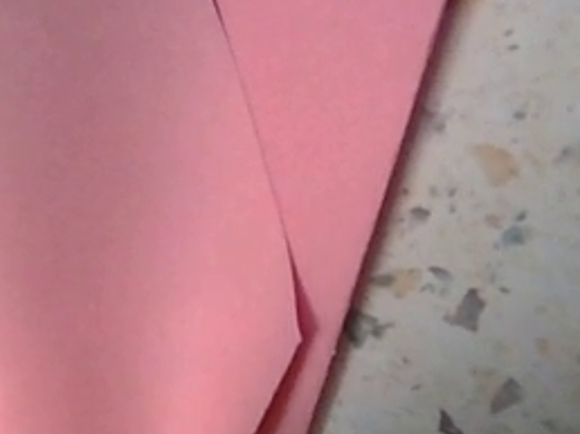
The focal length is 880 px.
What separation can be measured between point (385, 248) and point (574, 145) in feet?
0.06

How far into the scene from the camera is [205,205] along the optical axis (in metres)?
0.08

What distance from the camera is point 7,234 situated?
3.76 inches

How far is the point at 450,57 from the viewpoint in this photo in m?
0.07

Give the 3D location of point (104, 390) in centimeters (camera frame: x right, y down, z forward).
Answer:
(-2.0, 1.8, 9.0)

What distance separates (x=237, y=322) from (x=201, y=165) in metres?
0.01

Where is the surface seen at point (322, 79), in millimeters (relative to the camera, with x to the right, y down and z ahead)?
(2, -11, 78)

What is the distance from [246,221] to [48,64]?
29 millimetres

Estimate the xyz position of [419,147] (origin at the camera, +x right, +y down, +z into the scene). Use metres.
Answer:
(0.010, -0.005, 0.074)

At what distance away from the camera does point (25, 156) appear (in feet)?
0.31

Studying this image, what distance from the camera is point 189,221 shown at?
84 millimetres

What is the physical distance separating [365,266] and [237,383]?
0.055 ft

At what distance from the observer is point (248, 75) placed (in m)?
0.08

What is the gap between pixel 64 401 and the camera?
0.09 metres

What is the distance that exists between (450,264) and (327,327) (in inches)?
0.49

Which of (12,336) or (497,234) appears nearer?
(497,234)

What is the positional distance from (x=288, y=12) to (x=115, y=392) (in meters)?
0.04

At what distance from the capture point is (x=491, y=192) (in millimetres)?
71

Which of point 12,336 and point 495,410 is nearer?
point 495,410

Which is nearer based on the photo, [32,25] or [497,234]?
[497,234]

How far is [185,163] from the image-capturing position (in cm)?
8.5
